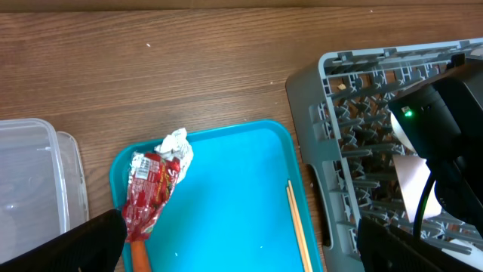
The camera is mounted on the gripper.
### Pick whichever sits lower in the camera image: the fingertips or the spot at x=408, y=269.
the spot at x=408, y=269

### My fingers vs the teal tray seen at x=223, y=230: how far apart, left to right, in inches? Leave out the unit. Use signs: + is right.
-1.2

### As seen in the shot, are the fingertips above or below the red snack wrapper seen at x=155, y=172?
below

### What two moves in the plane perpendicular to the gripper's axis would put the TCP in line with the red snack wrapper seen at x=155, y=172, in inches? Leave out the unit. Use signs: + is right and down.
[-5.0, 5.2]

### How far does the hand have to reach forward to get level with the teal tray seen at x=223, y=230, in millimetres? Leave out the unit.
225

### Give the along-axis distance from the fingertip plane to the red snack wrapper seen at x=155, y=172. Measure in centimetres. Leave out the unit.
22.8

